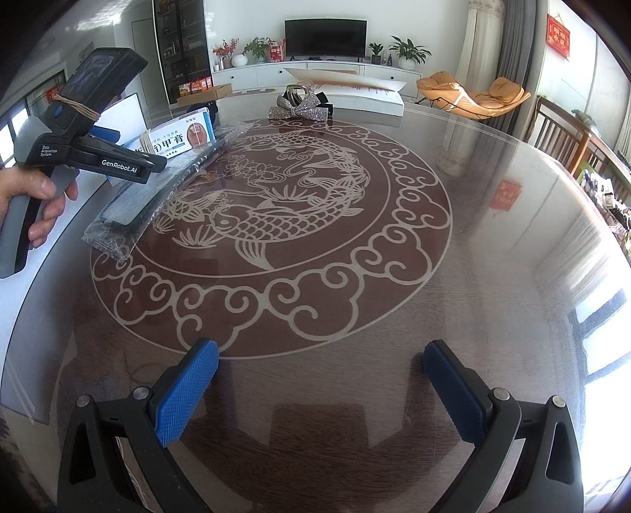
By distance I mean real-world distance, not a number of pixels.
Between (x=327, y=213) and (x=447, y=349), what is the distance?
12.1 cm

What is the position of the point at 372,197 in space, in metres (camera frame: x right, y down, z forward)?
(0.043, -0.059, 0.186)

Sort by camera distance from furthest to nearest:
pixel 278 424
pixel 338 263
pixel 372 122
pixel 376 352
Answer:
1. pixel 372 122
2. pixel 338 263
3. pixel 376 352
4. pixel 278 424

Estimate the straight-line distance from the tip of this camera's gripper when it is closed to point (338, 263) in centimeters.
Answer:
4.5

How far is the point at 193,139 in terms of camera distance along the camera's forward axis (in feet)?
0.713

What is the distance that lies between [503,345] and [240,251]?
0.584 feet

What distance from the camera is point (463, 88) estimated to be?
3.790 feet

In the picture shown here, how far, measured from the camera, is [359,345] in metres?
0.117

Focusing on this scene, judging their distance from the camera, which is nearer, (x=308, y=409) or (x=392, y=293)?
(x=308, y=409)

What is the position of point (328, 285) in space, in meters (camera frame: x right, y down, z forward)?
(0.005, 0.008, 0.137)

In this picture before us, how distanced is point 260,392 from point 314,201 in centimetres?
13.8

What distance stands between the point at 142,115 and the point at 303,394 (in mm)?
459

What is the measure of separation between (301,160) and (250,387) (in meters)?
0.203

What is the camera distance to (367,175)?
205 millimetres

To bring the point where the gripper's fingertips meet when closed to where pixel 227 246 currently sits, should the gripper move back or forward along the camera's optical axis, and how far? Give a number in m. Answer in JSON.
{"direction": "forward", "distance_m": 0.025}

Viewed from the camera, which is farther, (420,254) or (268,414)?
(420,254)

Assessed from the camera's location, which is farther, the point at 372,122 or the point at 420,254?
the point at 372,122

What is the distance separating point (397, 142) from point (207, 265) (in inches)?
9.93

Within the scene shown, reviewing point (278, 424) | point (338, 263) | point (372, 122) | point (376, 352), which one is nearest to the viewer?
point (278, 424)

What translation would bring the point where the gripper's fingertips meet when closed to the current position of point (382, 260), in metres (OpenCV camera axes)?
(0.038, -0.043, 0.019)

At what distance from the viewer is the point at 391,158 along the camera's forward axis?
22.9 centimetres

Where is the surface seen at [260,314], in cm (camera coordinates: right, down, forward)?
(-3.1, 2.3, 12.6)

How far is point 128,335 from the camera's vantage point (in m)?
0.114

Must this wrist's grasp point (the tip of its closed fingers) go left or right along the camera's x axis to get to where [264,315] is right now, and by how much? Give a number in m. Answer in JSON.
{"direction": "left", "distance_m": 0.030}

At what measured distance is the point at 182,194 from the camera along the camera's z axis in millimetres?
194

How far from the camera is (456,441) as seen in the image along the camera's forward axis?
83mm

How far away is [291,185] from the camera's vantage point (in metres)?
0.194
